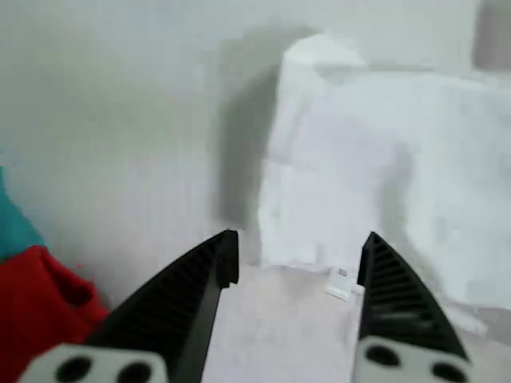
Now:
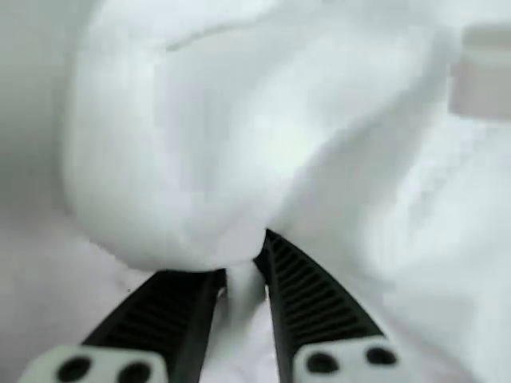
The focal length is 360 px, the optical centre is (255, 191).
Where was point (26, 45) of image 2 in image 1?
[282, 129]
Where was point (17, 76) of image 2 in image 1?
[274, 141]
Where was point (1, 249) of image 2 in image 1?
[232, 225]
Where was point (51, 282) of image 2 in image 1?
[249, 248]
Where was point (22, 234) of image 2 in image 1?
[246, 217]
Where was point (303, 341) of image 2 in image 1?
on the gripper
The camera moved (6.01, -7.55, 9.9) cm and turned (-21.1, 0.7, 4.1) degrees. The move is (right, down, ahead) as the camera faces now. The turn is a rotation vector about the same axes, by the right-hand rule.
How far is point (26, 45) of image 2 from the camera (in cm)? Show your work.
Match in image 1: (282, 129)
Lens distortion: small
Without the rotation = (282, 129) rotated by (21.1, -0.7, -4.1) degrees = (271, -26)
Parallax in x = 271 − 26 = 245 px
Pixels from centre = 271 − 255 = 16 px
Depth = (focal length × move right − pixels from centre × move ahead) ÷ parallax = (360 × 6.01 − 16 × 9.9) ÷ 245 = (2163.6 − 158.4) ÷ 245 = 2005.2 ÷ 245 = 8.2 cm
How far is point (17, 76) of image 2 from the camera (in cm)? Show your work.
Match in image 1: (274, 141)
Lens distortion: small
Without the rotation = (274, 141) rotated by (21.1, -0.7, -4.1) degrees = (262, -10)
Parallax in x = 262 − 17 = 245 px
Pixels from centre = 262 − 255 = 7 px
Depth = (focal length × move right − pixels from centre × move ahead) ÷ parallax = (360 × 6.01 − 7 × 9.9) ÷ 245 = (2163.6 − 69.3) ÷ 245 = 2094.3 ÷ 245 = 8.5 cm
